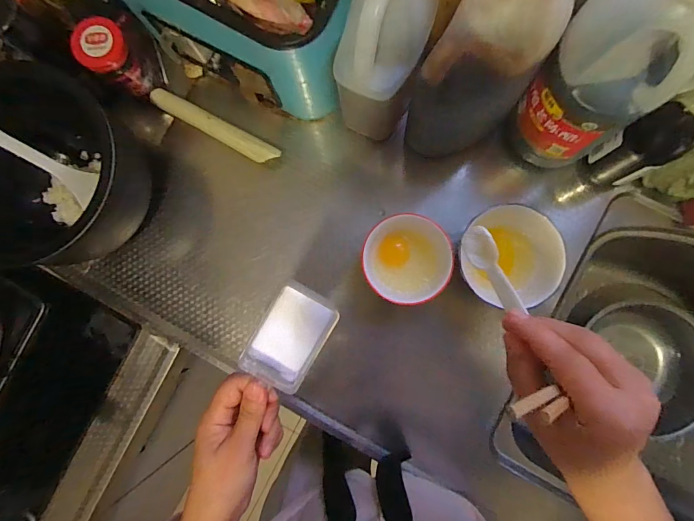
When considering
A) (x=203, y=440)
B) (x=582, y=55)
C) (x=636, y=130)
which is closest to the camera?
(x=203, y=440)

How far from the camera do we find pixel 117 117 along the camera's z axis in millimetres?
505

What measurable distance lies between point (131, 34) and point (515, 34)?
0.488m

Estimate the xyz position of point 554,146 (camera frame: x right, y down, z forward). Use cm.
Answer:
(25.2, -13.9, 47.4)

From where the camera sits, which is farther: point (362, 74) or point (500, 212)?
point (500, 212)

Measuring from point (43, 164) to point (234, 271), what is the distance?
11.95 inches

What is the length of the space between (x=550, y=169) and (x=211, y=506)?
0.579 m

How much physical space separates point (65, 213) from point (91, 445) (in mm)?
337

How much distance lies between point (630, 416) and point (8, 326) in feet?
2.487

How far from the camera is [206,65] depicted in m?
0.580

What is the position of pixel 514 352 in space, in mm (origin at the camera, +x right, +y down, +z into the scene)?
(106, 58, 247)

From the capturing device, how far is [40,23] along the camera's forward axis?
0.472m

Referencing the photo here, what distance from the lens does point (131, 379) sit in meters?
0.560

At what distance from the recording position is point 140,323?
1.856ft

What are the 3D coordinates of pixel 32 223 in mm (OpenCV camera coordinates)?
(-469, -54, 580)

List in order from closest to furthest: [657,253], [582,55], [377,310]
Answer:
[582,55] → [377,310] → [657,253]

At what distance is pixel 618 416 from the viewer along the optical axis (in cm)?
21.3

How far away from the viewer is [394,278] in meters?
0.532

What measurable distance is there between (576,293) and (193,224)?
680 millimetres

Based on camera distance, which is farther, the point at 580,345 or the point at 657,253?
the point at 657,253

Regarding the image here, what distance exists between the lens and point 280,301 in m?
0.341

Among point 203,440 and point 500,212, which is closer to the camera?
point 203,440

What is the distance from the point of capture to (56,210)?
0.572 m
